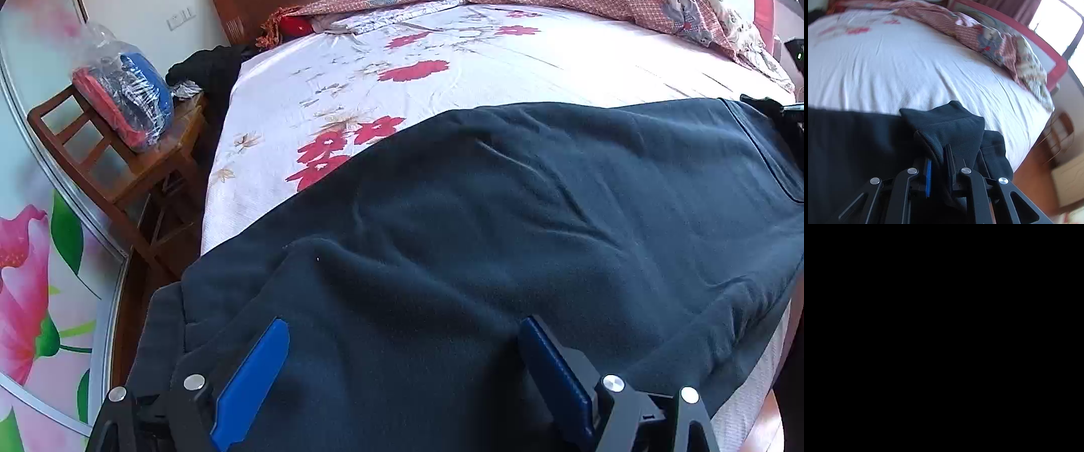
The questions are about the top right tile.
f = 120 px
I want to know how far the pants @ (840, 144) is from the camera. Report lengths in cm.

Its depth is about 10 centimeters.

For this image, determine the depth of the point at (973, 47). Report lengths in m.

Approximately 0.48 meters.

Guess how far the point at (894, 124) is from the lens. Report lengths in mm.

Somewhere near 147 millimeters.

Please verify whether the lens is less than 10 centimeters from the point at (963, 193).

Yes.

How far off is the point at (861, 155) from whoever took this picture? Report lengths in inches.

Roughly 4 inches.

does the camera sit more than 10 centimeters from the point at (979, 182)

No.

